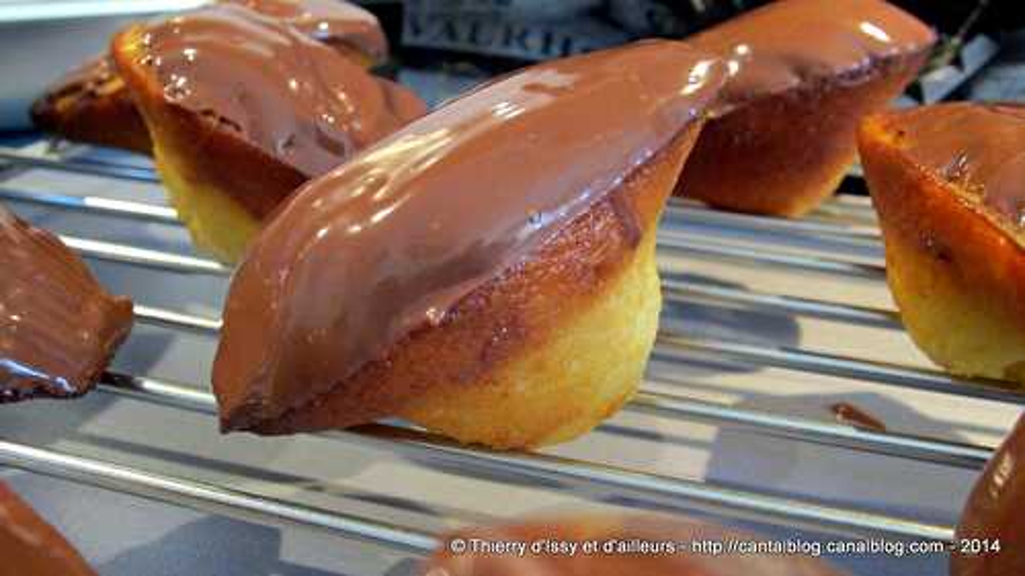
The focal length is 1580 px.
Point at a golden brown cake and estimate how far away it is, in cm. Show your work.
Pixel: (472, 263)
Endpoints: (222, 423), (722, 78)
Size in the image = sqrt((722 - 222)^2 + (423 - 78)^2) = 607 px
Real size ≈ 6.5 cm
Depth = focal length * real size / size in the image = 1580 * 6.5 / 607 = 16.9 cm
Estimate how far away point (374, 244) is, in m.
0.164
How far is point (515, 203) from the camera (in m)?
0.165
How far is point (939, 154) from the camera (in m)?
0.190
